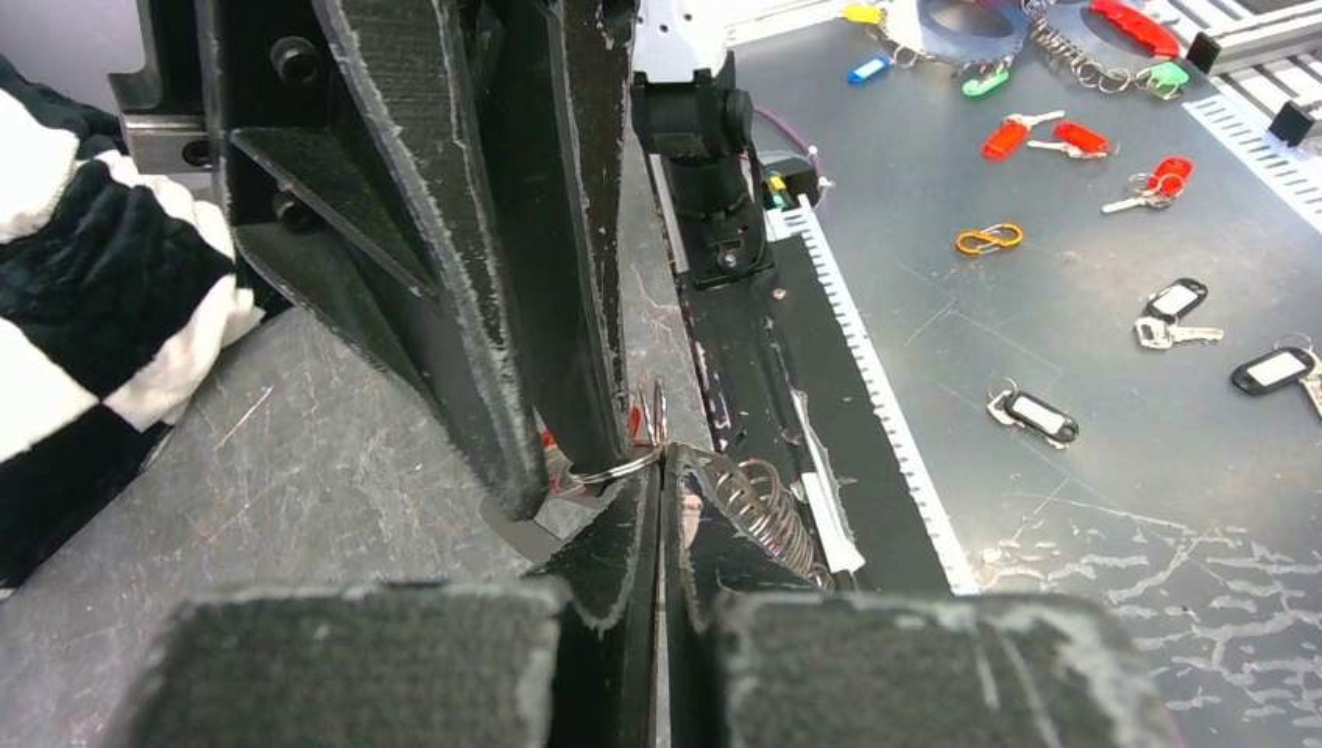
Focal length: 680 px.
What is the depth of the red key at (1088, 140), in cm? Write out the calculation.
Physical span ≈ 4.7 cm
Edge pixels: (1057, 125), (1107, 150)
Span in the image = √((1107 - 1057)² + (150 - 125)²) = 56 px
Depth = focal length · physical span / span in the image = 680 · 4.7 / 56 = 57.1 cm
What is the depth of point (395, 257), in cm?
10.8
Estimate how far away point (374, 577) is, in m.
0.471
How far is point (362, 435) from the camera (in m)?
0.544
